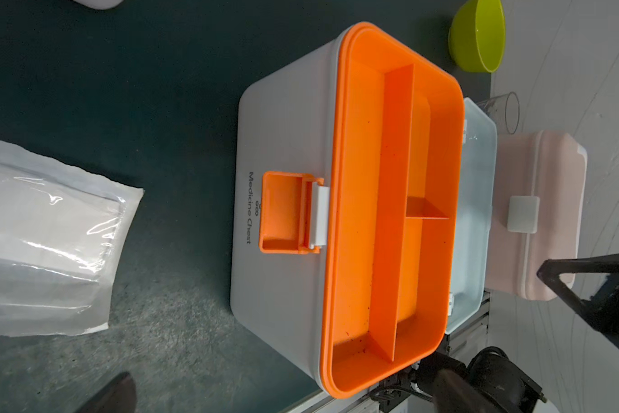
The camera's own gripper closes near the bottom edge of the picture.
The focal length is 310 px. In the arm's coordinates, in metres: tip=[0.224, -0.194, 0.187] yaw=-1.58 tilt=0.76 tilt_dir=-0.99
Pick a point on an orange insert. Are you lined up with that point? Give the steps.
Orange insert: pixel (399, 112)
Spot straight below the gripper: (142, 278)
Offset right in the picture ≈ 0.154 m
Offset up in the picture ≈ 0.115 m
Picture right, in the arm's axes = (cos(yaw), sin(yaw)) = (cos(-1.58), sin(-1.58)) = (-0.009, -1.000)
Picture up, in the arm's axes = (-sin(yaw), cos(yaw)) = (1.000, -0.009)
Move = offset right × picture right + offset up × picture up = 0.154 × (-0.009, -1.000) + 0.115 × (1.000, -0.009) = (0.114, -0.155) m
Goal = tip + move = (0.224, -0.194) + (0.114, -0.155) = (0.338, -0.349) m
Length of the move = √(0.114² + (-0.155)²) = 0.192 m
Lined up (within 0.02 m)? 0.192 ≥ 0.02, so no
